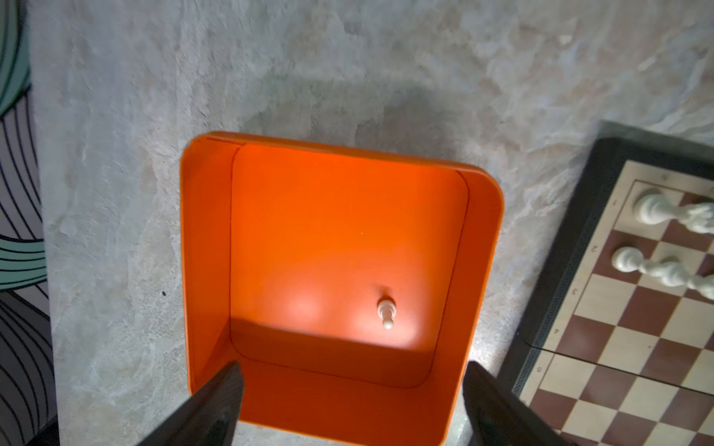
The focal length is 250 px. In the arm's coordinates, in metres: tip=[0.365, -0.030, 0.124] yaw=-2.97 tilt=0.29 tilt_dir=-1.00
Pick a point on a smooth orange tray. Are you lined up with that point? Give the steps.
Smooth orange tray: at (318, 229)
Where the gripper would land: (365, 266)
Error right in the image ≈ -0.039 m
Error up in the image ≈ 0.028 m
Image right, in the arm's axes = (cos(yaw), sin(yaw)) = (cos(-2.97), sin(-2.97)) = (-0.985, -0.171)
Image up, in the arm's axes = (-sin(yaw), cos(yaw)) = (0.171, -0.985)
Move = error right · image right + error up · image up = -0.039 · (-0.985, -0.171) + 0.028 · (0.171, -0.985) = (0.043, -0.021) m
New position = tip + move = (0.365, -0.030) + (0.043, -0.021) = (0.408, -0.051) m
Length of the move = √(0.043² + (-0.021)²) = 0.048 m
Lined up (within 0.02 m)? 0.048 ≥ 0.02, so no
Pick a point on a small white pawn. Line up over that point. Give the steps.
Small white pawn: at (645, 208)
Where the gripper would land: (365, 266)
Error right in the image ≈ 0.180 m
Error up in the image ≈ 0.049 m
Image right, in the arm's axes = (cos(yaw), sin(yaw)) = (cos(-2.97), sin(-2.97)) = (-0.985, -0.171)
Image up, in the arm's axes = (-sin(yaw), cos(yaw)) = (0.171, -0.985)
Move = error right · image right + error up · image up = 0.180 · (-0.985, -0.171) + 0.049 · (0.171, -0.985) = (-0.169, -0.079) m
New position = tip + move = (0.365, -0.030) + (-0.169, -0.079) = (0.196, -0.109) m
Length of the move = √((-0.169)² + (-0.079)²) = 0.187 m
Lined up to begin with (within 0.02 m)? 0.187 ≥ 0.02, so no
